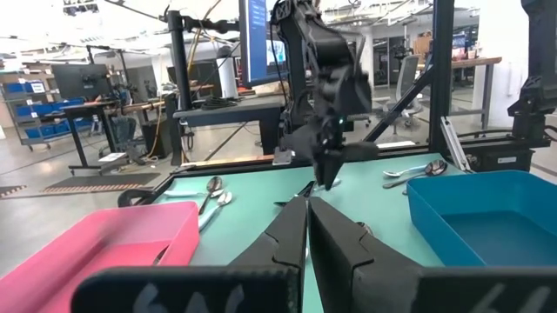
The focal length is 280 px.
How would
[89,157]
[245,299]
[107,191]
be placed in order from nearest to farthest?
[245,299], [107,191], [89,157]

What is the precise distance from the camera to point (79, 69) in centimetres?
349.8

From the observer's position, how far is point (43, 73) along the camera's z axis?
4.507 m

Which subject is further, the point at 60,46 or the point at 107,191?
the point at 60,46

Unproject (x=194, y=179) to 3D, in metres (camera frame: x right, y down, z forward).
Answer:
(-0.239, 0.057, 0.778)

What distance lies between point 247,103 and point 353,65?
868 millimetres

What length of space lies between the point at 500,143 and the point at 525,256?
1.659 ft

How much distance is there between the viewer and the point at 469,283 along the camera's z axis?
0.035 m

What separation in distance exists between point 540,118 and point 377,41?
4210 millimetres

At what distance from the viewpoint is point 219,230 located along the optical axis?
1.655 ft

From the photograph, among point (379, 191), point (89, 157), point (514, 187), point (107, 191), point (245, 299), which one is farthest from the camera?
point (89, 157)

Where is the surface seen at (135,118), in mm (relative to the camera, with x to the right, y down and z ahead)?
(-2310, -639, 4440)

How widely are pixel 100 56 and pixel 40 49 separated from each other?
0.887m

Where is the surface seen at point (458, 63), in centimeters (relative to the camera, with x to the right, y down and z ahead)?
(158.6, -85.3, 250.0)

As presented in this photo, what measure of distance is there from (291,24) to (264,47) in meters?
0.439

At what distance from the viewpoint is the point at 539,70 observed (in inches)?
26.50

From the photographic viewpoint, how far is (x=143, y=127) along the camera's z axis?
13.860 ft

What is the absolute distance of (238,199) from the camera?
24.50 inches

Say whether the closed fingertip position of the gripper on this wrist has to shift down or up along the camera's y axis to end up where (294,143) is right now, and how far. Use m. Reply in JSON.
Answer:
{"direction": "up", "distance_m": 0.050}

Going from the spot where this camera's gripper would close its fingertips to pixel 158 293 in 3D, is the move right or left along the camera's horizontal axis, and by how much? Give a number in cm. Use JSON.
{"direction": "left", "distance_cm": 2.6}

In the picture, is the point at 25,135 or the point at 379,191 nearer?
the point at 379,191

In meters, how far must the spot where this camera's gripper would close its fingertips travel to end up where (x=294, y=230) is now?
0.036

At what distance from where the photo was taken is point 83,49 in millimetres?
4390

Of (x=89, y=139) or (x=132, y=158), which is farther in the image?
(x=89, y=139)

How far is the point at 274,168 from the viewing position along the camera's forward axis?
0.792 meters

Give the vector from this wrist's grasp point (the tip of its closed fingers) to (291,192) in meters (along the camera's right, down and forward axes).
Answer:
(0.012, 0.055, 0.516)

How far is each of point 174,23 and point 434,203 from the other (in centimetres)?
111.2
